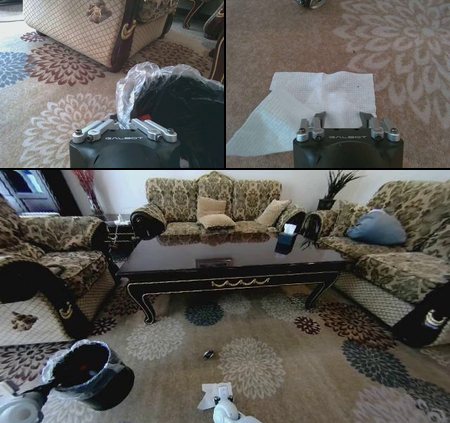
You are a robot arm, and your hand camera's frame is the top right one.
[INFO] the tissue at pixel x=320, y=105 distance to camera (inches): 8.9
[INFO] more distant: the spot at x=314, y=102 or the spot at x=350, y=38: spot at x=350, y=38
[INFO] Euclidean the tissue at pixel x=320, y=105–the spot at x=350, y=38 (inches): 6.8
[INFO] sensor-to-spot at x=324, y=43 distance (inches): 11.7
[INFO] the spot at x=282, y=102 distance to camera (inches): 8.5
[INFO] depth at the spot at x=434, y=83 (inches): 10.8
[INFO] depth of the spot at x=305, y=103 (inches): 8.9
